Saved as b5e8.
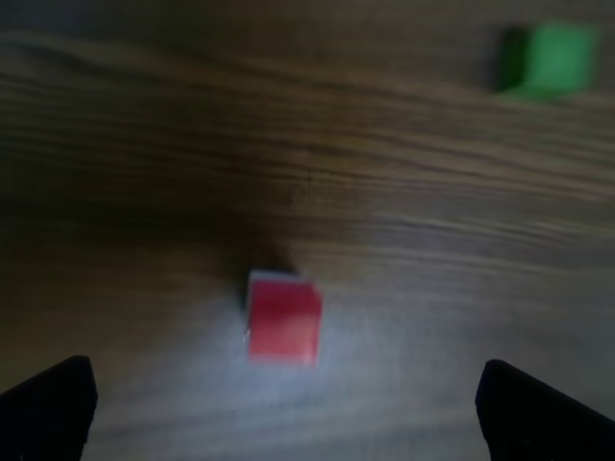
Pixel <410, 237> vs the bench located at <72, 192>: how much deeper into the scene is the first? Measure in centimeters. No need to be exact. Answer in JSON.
{"result_cm": 3}

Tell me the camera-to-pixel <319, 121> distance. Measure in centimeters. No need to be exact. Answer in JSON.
{"result_cm": 20}

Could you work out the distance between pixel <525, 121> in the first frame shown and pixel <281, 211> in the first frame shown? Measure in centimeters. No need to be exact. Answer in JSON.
{"result_cm": 13}

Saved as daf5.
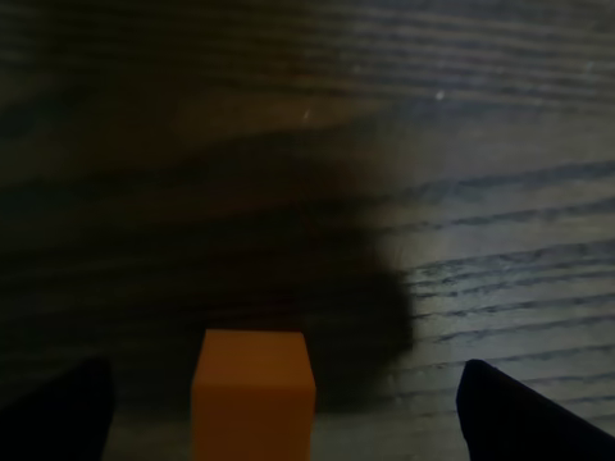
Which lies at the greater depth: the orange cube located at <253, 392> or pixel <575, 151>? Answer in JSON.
{"result": "pixel <575, 151>"}

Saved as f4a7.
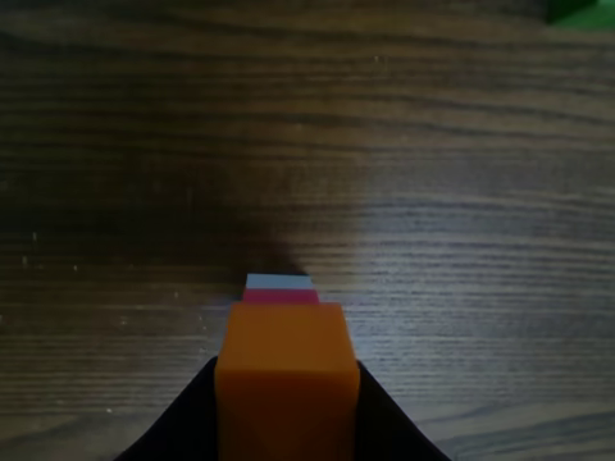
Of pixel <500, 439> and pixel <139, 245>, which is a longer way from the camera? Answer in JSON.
{"result": "pixel <500, 439>"}

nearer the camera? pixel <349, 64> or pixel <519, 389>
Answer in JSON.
{"result": "pixel <349, 64>"}

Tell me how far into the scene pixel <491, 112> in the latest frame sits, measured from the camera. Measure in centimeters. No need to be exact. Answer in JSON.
{"result_cm": 17}

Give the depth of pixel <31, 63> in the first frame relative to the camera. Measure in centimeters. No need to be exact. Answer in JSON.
{"result_cm": 18}

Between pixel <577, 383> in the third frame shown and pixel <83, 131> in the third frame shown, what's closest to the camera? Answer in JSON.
{"result": "pixel <83, 131> in the third frame shown"}

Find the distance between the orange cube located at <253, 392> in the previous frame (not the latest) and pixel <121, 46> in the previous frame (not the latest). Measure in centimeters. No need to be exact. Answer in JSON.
{"result_cm": 8}

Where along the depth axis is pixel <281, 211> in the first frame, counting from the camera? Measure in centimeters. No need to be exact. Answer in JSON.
{"result_cm": 20}

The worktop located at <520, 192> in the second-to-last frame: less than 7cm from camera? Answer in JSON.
{"result": false}

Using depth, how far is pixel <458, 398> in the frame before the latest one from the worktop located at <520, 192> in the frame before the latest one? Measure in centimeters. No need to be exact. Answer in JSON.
{"result_cm": 5}

